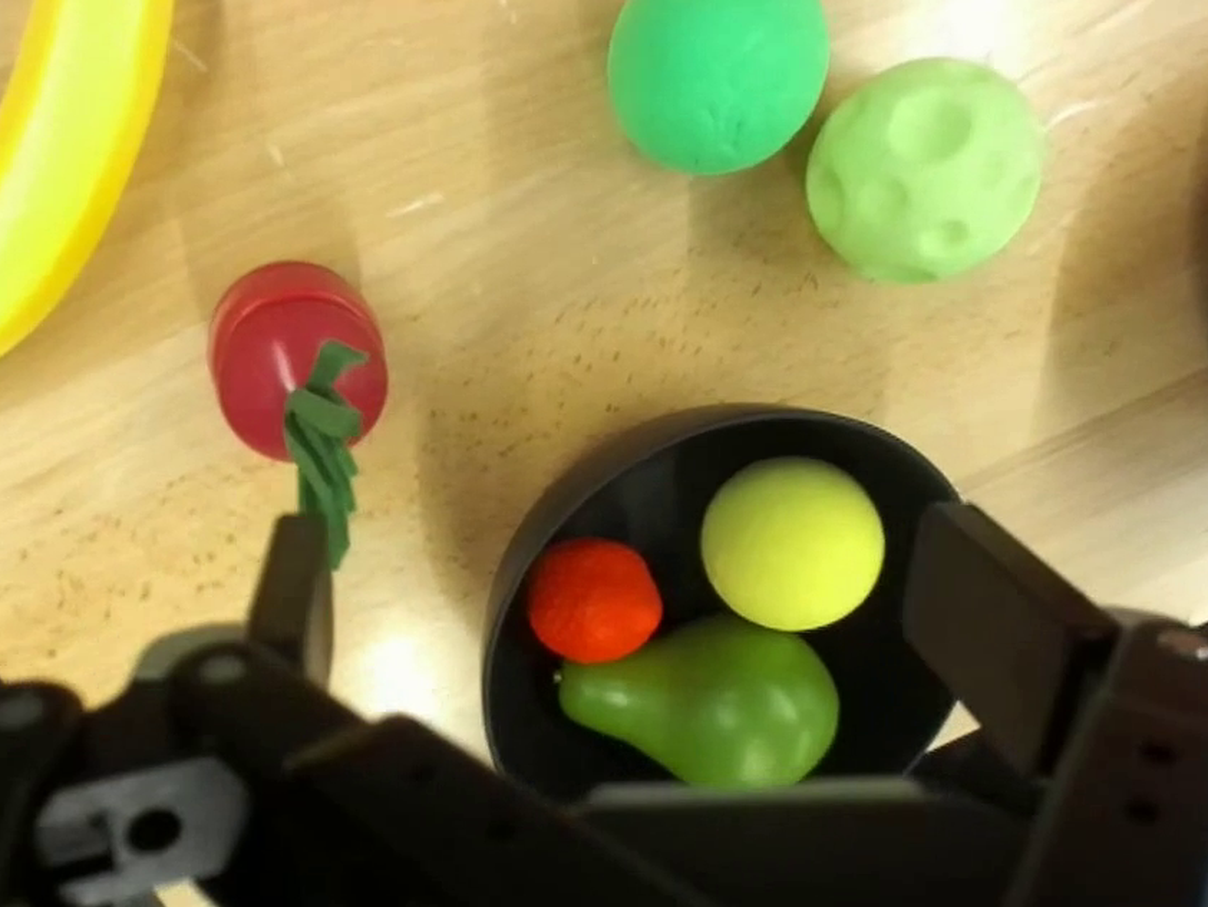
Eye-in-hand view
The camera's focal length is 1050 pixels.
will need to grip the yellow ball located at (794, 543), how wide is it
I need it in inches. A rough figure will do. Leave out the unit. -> 2
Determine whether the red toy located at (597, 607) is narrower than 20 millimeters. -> nope
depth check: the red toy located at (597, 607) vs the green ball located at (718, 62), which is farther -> red toy
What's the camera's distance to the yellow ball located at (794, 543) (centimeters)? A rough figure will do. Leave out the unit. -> 34
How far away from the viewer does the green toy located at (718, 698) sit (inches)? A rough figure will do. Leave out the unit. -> 14
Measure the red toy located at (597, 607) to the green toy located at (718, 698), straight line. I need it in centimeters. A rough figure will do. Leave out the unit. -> 5
